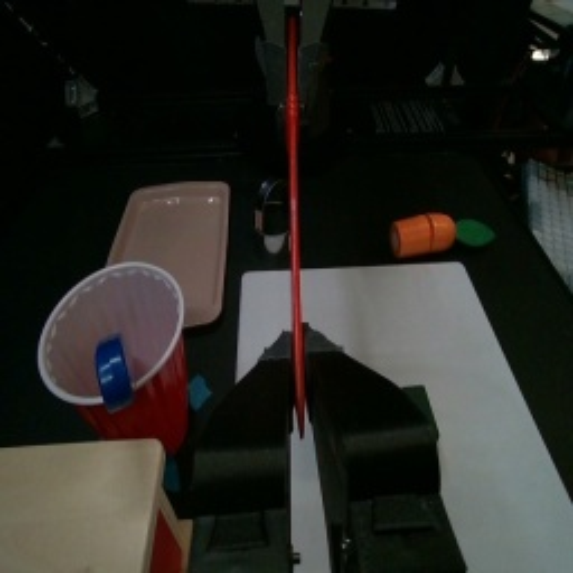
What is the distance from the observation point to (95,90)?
831 mm

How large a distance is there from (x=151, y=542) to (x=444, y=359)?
0.300m

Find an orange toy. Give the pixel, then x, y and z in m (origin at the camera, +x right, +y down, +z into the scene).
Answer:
[419, 236], at (0.168, -0.049, 0.440)

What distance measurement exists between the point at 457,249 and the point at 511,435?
0.210m

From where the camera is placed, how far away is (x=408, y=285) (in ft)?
1.394

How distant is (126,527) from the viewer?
0.577 feet

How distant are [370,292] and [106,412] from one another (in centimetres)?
30.0

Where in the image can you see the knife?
(292, 227)

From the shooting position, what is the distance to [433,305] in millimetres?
403

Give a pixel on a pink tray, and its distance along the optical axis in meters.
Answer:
(180,231), 0.518 meters

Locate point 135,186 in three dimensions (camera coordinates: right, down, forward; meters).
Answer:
(-0.271, -0.134, 0.608)

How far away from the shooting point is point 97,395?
0.914ft

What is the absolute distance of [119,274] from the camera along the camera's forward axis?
295 mm

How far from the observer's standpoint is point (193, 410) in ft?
1.116

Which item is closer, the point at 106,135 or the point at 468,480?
the point at 468,480

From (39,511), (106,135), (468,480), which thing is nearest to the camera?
(39,511)

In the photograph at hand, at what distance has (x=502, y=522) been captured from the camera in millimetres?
268

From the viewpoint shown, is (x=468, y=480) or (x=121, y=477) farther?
(x=468, y=480)

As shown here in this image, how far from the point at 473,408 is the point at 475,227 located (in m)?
0.227

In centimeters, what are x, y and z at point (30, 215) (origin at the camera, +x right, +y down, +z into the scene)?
(-43.1, -9.0, 57.0)
